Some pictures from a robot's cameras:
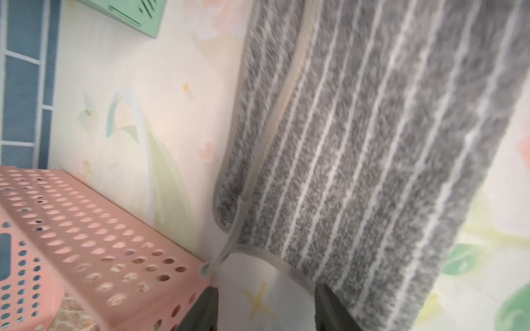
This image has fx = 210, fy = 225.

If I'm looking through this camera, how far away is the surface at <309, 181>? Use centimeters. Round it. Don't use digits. thirteen centimetres
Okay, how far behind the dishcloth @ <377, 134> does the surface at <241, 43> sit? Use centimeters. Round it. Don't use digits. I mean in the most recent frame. five centimetres
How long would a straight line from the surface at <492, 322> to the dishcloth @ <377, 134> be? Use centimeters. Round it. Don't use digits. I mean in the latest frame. ten centimetres
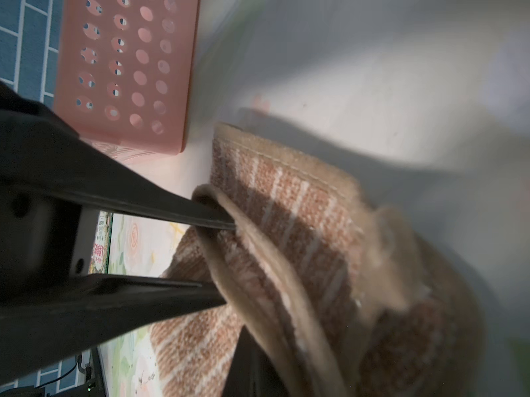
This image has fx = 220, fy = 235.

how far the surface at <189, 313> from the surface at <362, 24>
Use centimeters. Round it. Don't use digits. twelve centimetres
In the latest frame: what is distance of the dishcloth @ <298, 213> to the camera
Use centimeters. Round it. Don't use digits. nine centimetres
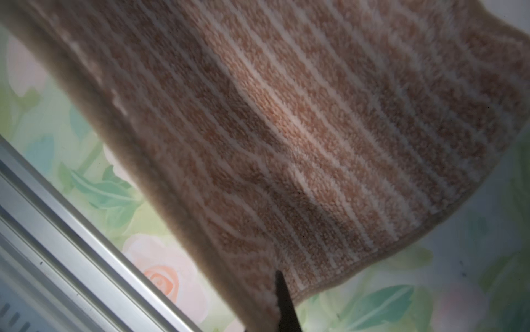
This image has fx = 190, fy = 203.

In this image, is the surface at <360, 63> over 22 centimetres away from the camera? no
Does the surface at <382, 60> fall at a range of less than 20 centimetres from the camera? yes
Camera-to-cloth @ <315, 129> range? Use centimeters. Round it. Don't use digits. eleven centimetres
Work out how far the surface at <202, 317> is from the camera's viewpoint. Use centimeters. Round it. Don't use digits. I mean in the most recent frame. fourteen centimetres
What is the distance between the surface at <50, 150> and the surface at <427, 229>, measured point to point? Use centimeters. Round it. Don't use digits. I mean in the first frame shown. fifty centimetres
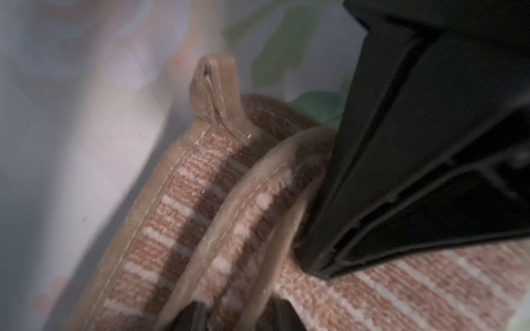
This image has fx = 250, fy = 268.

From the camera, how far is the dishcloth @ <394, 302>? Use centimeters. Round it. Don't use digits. ten centimetres
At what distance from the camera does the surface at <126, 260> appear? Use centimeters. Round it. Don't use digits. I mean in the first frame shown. sixteen centimetres
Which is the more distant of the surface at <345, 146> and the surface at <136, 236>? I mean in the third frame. the surface at <136, 236>
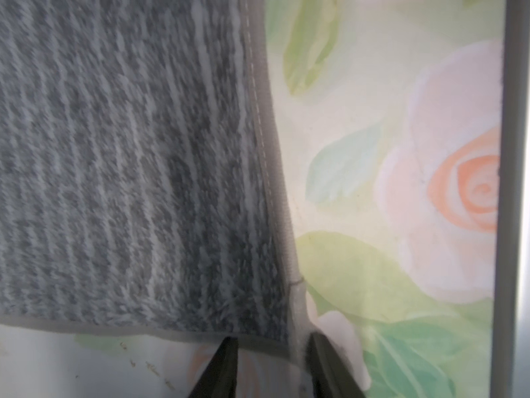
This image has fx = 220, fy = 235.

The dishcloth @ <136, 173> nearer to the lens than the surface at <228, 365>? no
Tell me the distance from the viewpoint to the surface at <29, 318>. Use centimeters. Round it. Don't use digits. thirteen centimetres
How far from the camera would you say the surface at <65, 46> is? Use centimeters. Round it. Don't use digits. ten centimetres
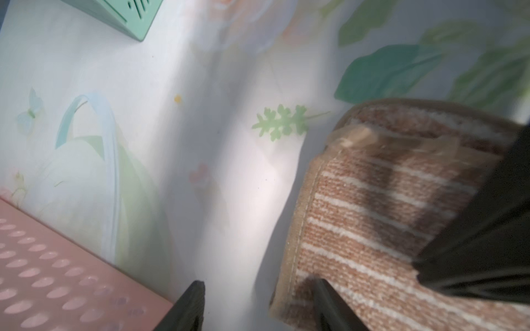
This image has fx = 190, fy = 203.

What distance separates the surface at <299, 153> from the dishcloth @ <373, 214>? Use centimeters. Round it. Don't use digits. five centimetres
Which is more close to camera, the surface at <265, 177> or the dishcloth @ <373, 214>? the dishcloth @ <373, 214>
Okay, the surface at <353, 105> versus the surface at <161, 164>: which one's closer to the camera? the surface at <353, 105>
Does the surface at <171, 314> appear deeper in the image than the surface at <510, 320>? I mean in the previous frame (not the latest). yes
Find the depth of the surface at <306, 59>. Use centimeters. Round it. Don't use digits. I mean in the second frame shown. ten centimetres
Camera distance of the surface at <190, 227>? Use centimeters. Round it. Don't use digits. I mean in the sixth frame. thirteen centimetres
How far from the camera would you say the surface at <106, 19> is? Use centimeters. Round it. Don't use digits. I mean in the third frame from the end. ten centimetres
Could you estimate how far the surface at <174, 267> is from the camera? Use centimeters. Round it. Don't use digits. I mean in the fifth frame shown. ten centimetres
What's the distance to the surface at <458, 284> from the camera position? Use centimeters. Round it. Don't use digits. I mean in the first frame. ten centimetres
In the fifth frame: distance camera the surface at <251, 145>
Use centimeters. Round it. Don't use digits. eight centimetres
